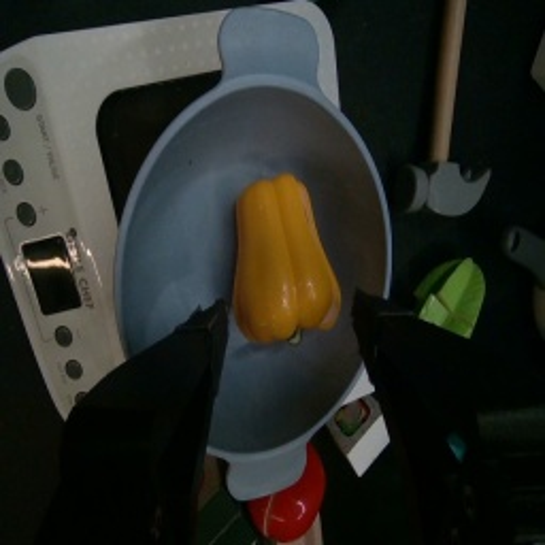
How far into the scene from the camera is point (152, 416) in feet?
0.24

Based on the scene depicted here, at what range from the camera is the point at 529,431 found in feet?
0.23

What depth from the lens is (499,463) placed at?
70mm

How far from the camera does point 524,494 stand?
0.07m

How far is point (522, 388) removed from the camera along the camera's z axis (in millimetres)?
74

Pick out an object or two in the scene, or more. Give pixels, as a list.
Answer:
- grey bowl (213,150)
- squash (284,260)

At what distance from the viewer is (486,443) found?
7.0 cm

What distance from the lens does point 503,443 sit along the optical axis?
0.07 metres

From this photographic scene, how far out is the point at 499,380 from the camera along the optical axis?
0.252ft
